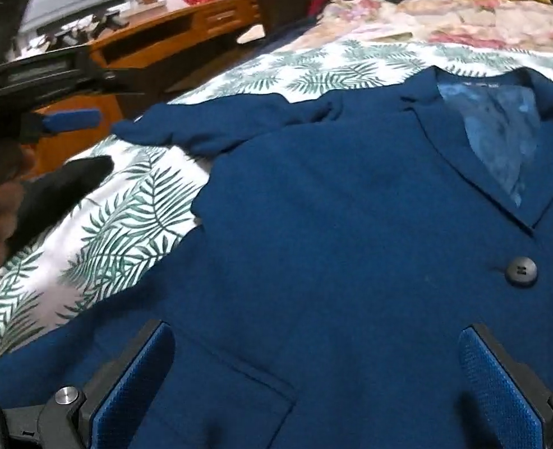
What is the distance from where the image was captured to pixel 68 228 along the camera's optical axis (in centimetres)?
33.8

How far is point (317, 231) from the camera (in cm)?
21.2

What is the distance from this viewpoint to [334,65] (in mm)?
613

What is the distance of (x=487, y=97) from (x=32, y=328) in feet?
1.685

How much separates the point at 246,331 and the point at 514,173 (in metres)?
0.226

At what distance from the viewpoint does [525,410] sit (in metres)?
0.056

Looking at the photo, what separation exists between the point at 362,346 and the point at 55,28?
1.791m

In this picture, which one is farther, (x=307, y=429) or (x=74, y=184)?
(x=74, y=184)

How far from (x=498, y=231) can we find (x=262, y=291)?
0.145 m

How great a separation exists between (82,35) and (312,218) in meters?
1.546

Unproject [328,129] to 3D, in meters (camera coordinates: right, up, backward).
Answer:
(0.047, 0.088, -0.306)

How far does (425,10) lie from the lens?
3.418 ft

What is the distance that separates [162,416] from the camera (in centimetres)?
13.8

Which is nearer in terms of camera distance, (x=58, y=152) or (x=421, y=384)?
(x=421, y=384)

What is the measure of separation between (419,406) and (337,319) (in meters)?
0.059

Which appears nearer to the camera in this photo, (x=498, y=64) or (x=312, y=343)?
(x=312, y=343)

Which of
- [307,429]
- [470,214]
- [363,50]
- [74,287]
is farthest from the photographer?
[363,50]

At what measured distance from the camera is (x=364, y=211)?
22.0 cm

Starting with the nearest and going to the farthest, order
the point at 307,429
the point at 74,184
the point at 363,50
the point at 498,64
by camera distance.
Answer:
the point at 307,429
the point at 74,184
the point at 498,64
the point at 363,50

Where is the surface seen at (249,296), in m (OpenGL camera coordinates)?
(-0.015, -0.039, -0.184)

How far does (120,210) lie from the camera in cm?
33.7

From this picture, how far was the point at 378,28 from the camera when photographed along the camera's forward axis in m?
0.966

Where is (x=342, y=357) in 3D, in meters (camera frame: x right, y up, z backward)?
(0.028, -0.059, -0.144)
